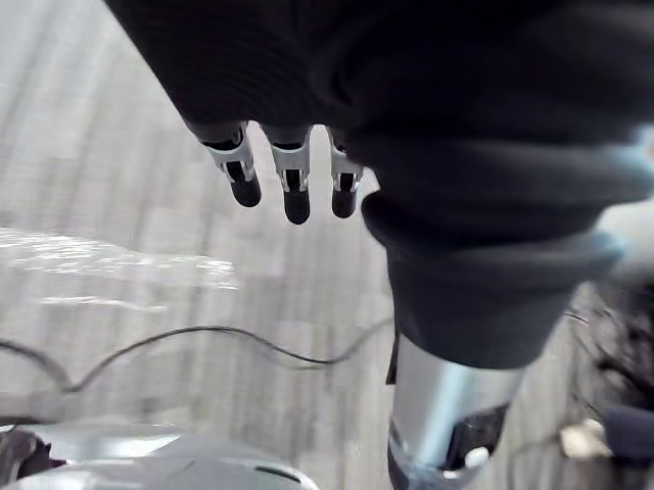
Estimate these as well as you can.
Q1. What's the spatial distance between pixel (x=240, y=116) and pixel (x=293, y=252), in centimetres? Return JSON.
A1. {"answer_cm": 60.8}

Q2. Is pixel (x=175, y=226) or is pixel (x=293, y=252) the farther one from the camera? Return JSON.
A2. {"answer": "pixel (x=293, y=252)"}

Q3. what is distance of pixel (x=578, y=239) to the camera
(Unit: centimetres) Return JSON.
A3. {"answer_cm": 6.2}

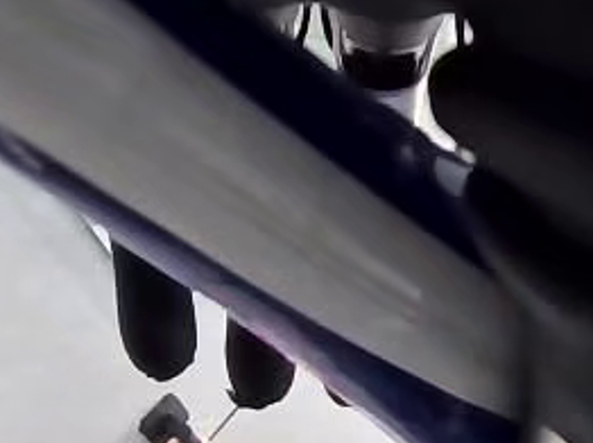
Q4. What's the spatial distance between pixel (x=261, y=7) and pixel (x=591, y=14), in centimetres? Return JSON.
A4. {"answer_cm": 3.9}

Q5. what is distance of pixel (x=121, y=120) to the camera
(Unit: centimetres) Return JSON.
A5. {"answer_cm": 6.7}

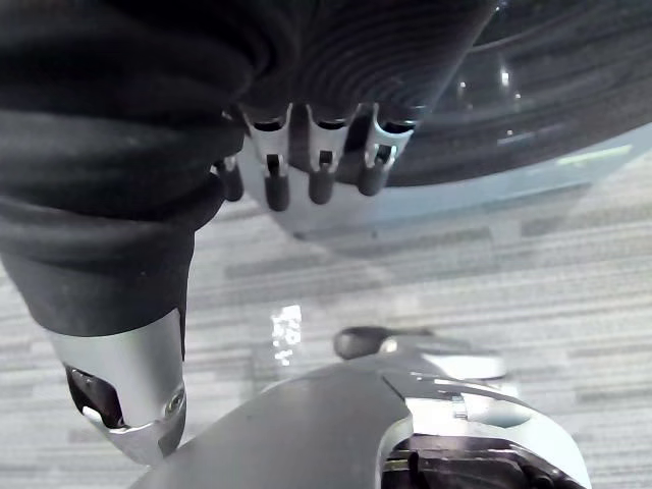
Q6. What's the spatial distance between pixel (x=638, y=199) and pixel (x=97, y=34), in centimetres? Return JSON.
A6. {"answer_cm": 76.7}

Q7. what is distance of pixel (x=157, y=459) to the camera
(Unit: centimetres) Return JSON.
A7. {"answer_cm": 12.7}

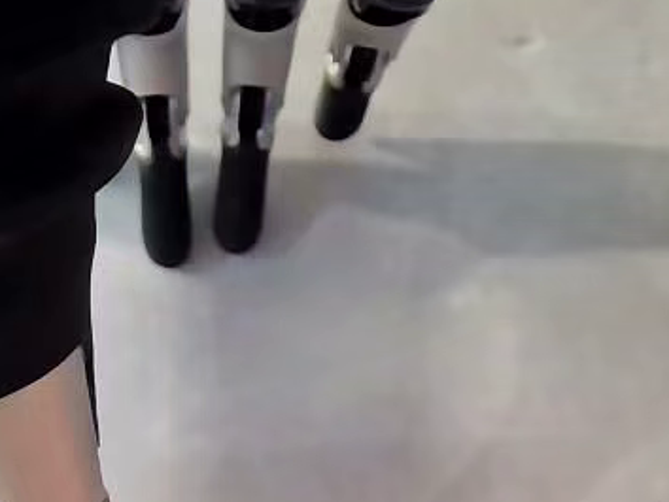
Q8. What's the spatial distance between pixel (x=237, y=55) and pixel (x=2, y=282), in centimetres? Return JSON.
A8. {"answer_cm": 9.4}

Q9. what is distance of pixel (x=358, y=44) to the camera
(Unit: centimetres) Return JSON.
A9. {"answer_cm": 13.8}

